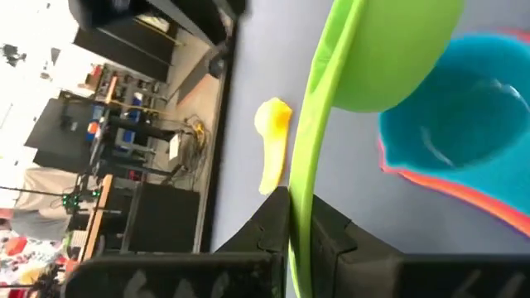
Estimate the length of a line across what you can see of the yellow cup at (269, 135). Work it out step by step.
True size ≈ 12.7 cm
Edge pixels: (261, 193), (276, 97)
Apparent size = √((276 − 261)² + (193 − 97)²) = 97 px
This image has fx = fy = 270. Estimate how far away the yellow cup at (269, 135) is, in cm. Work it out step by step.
Distance from the camera = focal length × true size / apparent size = 270 × 12.7 / 97 = 35.4 cm
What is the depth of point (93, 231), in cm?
230.8
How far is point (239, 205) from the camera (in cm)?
38.0
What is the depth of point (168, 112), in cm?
487.6
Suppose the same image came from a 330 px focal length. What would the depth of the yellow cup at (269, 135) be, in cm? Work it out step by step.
Distance from the camera = focal length × true size / apparent size = 330 × 12.7 / 97 = 43.2 cm
